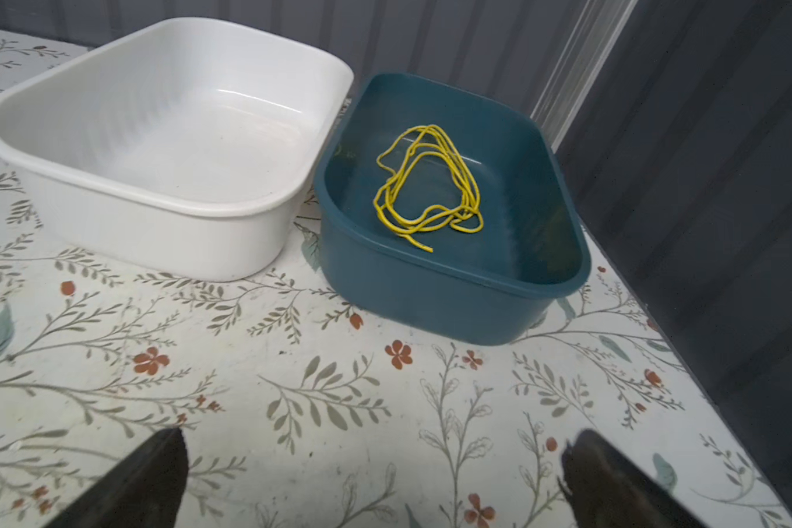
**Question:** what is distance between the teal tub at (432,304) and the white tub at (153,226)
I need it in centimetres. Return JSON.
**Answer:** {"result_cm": 15}

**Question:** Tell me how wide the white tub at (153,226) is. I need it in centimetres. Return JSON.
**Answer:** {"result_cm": 17}

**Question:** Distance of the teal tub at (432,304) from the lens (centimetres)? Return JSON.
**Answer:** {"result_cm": 21}

